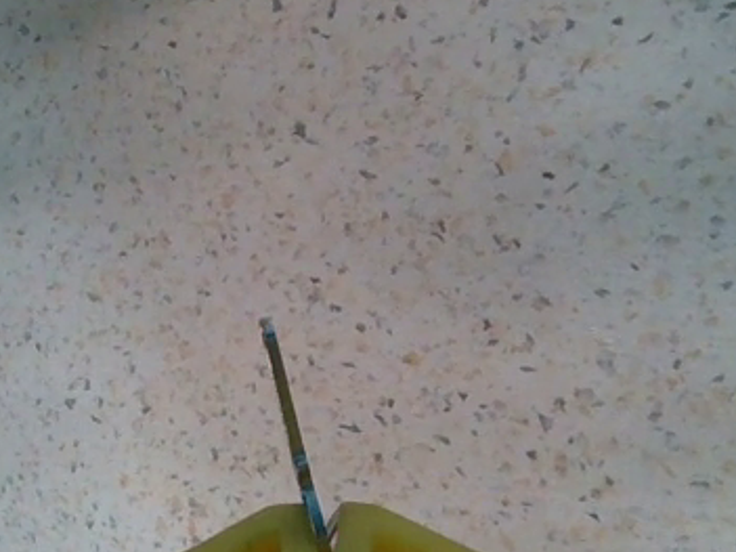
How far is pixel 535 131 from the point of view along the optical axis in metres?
0.160

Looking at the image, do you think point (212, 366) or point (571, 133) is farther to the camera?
point (212, 366)

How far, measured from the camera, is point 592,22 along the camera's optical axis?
0.153 m

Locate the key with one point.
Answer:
(290, 427)

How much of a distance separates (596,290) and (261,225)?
0.081 m

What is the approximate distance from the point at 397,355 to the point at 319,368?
2.1 centimetres

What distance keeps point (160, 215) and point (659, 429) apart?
5.17 inches

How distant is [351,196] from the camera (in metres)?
0.182

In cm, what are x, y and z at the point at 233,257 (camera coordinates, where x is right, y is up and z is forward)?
(-3.3, 0.5, 20.1)

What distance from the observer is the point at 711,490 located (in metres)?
0.146

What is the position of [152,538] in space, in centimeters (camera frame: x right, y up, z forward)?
(-5.8, -7.0, 22.0)

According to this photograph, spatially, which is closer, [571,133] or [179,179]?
[571,133]

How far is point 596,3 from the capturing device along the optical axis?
15.2 cm

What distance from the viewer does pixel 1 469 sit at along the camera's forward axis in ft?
0.835

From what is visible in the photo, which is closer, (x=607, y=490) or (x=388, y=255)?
(x=607, y=490)

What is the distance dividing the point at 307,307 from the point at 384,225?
0.091ft

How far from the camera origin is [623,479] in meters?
0.154

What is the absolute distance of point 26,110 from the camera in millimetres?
242
